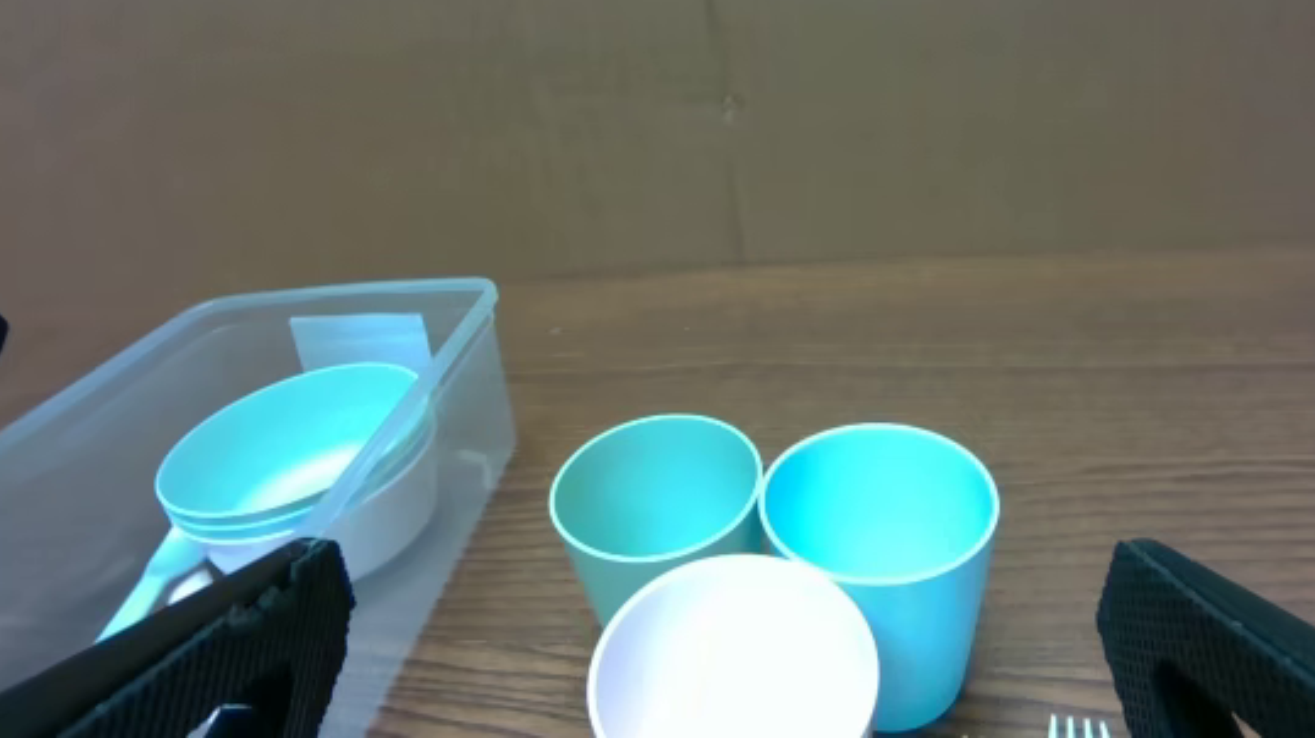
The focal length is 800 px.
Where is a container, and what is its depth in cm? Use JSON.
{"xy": [54, 526], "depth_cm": 35.2}
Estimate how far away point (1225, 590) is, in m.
0.08
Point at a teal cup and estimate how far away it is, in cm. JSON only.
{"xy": [881, 494], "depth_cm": 29.2}
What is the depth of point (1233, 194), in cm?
55.2
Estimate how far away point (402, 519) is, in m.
0.32
